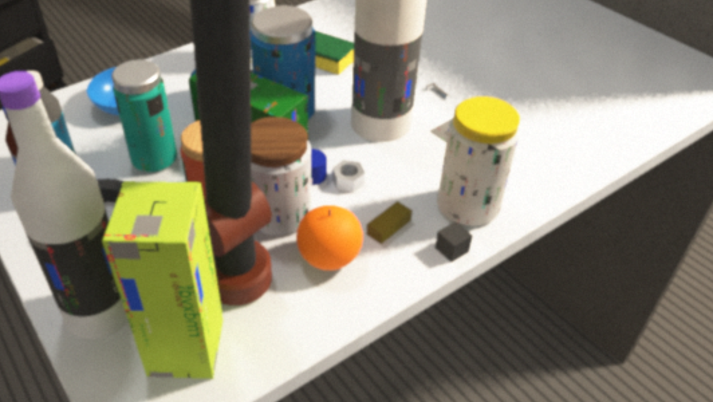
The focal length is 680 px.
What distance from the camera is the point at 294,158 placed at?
2.462 ft

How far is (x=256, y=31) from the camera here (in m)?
0.886

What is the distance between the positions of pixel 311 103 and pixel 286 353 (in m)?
0.401

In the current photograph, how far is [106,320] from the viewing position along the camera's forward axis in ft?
2.276

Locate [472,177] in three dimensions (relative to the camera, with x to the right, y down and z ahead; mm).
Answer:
(130, -27, 790)

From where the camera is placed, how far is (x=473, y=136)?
2.482 ft

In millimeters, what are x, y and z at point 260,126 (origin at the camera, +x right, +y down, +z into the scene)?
(-112, -86, 778)

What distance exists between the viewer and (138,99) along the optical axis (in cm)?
81.2

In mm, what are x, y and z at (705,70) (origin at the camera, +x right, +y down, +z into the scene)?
(546, -206, 1119)

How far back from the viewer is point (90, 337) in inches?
27.65

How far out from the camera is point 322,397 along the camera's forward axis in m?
1.512

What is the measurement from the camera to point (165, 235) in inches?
21.36

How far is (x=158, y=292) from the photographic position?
582mm
